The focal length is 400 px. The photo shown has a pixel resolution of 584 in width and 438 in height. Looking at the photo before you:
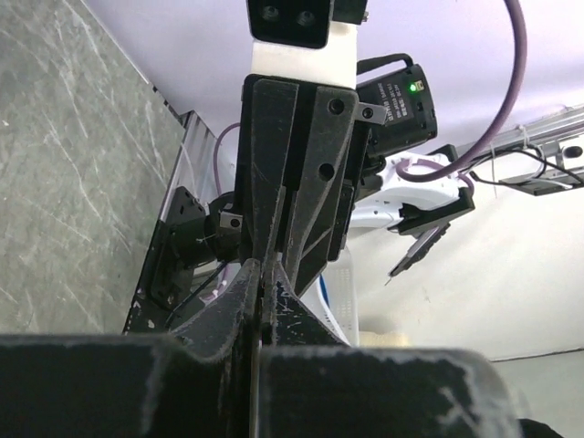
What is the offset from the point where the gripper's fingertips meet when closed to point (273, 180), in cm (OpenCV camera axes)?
(0.1, -3.7, 4.6)

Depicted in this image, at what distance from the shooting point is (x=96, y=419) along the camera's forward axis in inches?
1.19

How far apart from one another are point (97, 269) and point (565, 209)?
4.396 ft

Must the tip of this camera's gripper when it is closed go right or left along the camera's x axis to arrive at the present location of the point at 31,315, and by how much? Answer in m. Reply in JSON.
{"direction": "left", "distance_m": 0.226}

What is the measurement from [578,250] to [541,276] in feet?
0.622

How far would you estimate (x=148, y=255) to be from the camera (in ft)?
1.680

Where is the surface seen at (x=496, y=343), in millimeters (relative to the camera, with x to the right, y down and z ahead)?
(1088, 662, 2103)

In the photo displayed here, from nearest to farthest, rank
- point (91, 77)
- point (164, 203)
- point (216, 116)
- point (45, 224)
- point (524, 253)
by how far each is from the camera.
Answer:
1. point (45, 224)
2. point (91, 77)
3. point (164, 203)
4. point (216, 116)
5. point (524, 253)

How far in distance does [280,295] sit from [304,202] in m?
0.091

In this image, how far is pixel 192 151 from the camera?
687 millimetres

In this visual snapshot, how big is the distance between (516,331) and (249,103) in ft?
7.251

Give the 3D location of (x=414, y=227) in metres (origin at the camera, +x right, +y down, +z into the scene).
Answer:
(0.171, 0.012, 0.553)

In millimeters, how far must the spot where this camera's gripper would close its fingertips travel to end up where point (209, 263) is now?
419

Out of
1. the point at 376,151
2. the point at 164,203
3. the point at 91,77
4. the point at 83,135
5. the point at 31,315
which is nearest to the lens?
the point at 376,151

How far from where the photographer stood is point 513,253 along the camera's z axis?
4.680 feet

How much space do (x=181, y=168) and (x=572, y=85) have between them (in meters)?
0.687

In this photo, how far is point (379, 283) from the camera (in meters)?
1.583

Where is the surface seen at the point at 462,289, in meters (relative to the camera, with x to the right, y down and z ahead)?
(0.702, 0.292, 1.636)

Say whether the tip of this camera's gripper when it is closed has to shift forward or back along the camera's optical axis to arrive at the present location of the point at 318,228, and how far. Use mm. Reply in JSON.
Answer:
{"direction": "forward", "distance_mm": 64}

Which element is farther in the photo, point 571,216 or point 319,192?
point 571,216

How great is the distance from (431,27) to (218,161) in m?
0.428

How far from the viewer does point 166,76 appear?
677 millimetres

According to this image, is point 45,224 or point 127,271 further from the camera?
point 127,271

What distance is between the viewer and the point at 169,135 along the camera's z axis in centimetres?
64.1

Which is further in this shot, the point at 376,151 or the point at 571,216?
the point at 571,216

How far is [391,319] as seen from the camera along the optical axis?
185.5 cm

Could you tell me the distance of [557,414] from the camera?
2.115 meters
